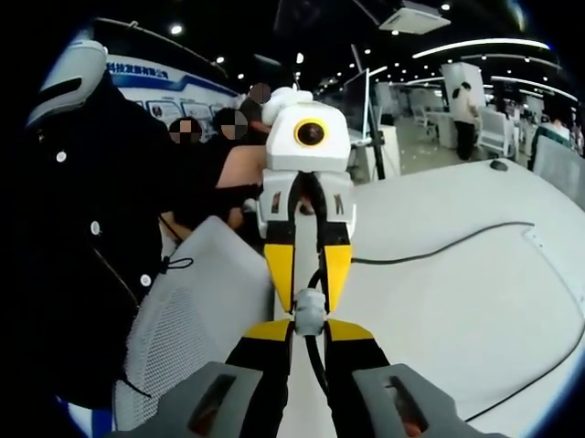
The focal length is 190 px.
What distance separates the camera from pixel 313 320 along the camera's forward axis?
106 mm

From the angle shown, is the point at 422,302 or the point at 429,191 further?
the point at 429,191

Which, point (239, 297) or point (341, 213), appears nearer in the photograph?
point (341, 213)

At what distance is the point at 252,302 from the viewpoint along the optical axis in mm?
318

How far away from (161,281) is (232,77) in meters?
4.201

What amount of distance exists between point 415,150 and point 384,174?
3.294 m

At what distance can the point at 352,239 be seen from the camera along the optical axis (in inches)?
16.19

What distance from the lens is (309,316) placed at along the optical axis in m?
0.107

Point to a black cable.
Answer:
(317, 359)

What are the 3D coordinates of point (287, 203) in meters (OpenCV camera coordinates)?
(-0.010, -0.020, 0.160)

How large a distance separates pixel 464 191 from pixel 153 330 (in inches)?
30.38

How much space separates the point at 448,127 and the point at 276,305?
407.5 centimetres

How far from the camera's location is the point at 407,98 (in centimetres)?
360.7

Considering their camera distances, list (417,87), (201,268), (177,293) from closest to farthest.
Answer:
1. (177,293)
2. (201,268)
3. (417,87)

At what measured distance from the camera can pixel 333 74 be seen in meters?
3.773

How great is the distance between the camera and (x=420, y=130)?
3503 mm

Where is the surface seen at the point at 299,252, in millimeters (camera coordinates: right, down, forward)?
(-1, 55, 426)

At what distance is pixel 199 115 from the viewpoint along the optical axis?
212.7cm

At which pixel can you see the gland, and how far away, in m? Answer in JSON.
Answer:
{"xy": [310, 311], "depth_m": 0.108}
